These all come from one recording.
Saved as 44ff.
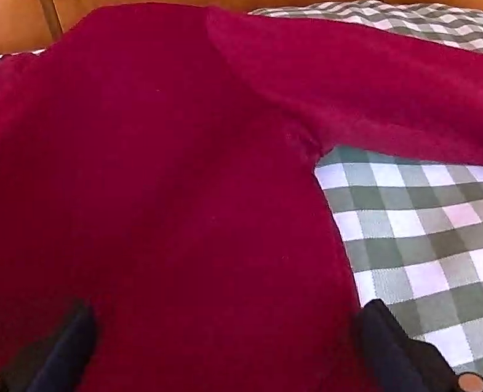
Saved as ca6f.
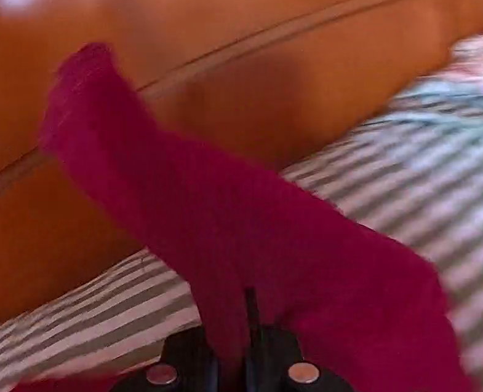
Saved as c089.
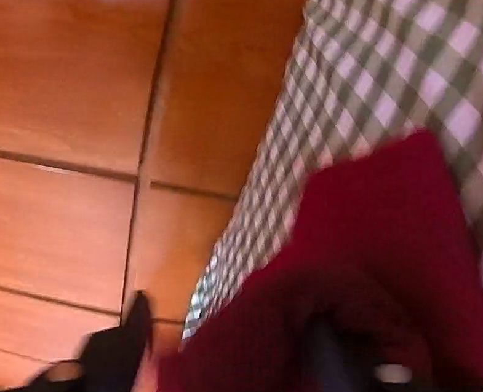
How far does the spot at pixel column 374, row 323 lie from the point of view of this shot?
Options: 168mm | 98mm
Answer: 98mm
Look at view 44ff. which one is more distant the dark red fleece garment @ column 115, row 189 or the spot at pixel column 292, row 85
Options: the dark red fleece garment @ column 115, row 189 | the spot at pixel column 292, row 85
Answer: the spot at pixel column 292, row 85
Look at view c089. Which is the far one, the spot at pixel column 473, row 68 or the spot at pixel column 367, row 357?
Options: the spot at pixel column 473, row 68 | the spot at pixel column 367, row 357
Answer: the spot at pixel column 473, row 68
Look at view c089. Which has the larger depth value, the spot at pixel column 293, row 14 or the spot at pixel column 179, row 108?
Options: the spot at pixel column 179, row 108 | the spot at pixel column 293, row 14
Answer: the spot at pixel column 179, row 108
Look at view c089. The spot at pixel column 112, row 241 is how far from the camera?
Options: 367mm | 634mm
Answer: 634mm
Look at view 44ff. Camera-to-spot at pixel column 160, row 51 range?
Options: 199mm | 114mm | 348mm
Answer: 199mm
